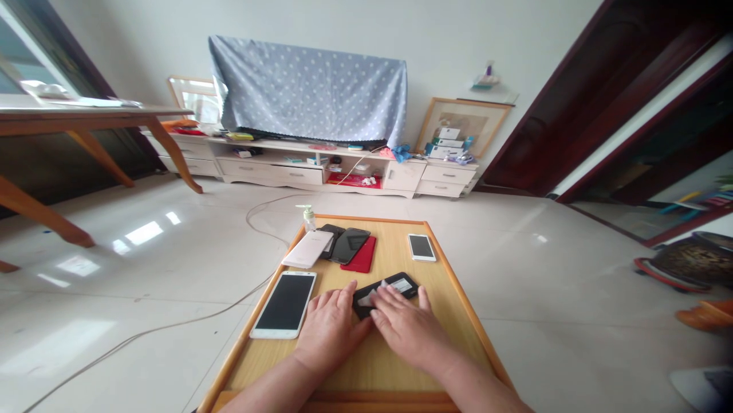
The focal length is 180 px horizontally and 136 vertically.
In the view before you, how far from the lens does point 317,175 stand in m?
1.678

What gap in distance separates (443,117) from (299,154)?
141.1 centimetres

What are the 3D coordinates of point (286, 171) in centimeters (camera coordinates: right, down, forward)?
(-74.0, -48.1, 164.6)

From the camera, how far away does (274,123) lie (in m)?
1.551

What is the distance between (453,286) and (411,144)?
186.8cm

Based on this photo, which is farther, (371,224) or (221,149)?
(221,149)

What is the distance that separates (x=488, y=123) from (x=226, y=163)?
98.46 inches

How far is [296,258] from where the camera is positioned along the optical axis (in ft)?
1.462

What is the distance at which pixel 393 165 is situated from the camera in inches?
61.98

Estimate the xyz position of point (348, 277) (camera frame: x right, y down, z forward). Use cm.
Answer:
(-4.5, 20.4, 42.9)

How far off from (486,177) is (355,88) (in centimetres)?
189.6

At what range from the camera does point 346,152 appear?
1.615 m

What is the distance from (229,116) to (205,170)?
73.2cm

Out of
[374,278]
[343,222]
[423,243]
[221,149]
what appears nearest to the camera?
[374,278]

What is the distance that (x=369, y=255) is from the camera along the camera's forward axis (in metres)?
0.500

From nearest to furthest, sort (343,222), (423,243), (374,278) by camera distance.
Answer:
1. (374,278)
2. (423,243)
3. (343,222)

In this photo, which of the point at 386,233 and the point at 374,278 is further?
the point at 386,233

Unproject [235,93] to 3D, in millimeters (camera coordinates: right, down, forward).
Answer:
(-991, -1172, 1370)

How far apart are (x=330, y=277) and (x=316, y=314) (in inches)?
4.61

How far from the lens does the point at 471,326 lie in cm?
35.5

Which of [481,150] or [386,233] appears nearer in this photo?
[386,233]

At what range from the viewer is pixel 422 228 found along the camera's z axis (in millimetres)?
644

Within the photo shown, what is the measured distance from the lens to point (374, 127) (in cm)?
150.3
